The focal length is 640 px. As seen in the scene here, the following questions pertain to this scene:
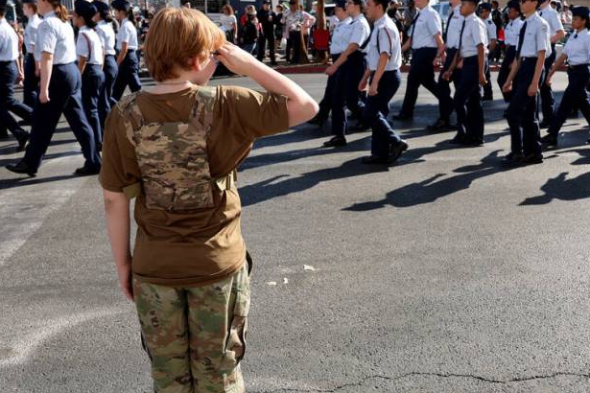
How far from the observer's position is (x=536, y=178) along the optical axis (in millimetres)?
7046

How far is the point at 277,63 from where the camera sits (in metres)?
21.4

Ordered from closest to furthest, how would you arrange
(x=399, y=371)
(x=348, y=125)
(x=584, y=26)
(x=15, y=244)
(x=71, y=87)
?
(x=399, y=371), (x=15, y=244), (x=71, y=87), (x=584, y=26), (x=348, y=125)

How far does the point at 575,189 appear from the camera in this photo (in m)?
6.61

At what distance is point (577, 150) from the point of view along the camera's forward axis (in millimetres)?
8418

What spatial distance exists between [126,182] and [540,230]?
409cm

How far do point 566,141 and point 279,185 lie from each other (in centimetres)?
465

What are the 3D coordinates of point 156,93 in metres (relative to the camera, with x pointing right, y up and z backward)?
(-0.47, 0.35, -2.19)

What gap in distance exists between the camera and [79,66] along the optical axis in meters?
7.97

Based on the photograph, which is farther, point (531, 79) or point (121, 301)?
point (531, 79)

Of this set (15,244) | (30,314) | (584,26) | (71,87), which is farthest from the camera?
(584,26)

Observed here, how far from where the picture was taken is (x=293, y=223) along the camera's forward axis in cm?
565

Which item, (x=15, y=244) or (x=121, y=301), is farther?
(x=15, y=244)

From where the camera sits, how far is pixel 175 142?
2190mm

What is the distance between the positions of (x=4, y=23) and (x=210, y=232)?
7564 mm

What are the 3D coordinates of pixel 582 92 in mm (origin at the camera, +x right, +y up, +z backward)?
(4041, 1461, -8768)

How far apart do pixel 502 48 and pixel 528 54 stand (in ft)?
47.8

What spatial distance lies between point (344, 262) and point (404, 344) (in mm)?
1290

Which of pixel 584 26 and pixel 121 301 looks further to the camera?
pixel 584 26

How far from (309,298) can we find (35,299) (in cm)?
176

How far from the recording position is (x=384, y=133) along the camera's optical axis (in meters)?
7.62

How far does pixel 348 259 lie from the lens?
480 centimetres

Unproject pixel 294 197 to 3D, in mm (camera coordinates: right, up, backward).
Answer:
(-6, -13, -6434)
